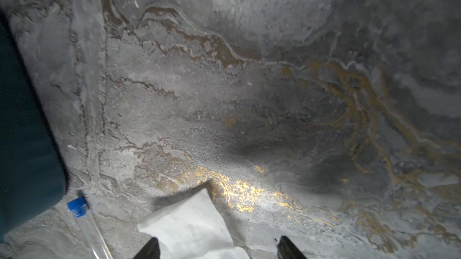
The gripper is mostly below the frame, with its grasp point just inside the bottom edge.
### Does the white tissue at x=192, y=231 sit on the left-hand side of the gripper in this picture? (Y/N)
Y

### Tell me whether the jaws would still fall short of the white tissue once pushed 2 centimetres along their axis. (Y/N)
Y

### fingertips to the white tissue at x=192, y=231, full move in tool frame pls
left by 2.6 centimetres, down by 4.1 centimetres and forward by 4.4 centimetres

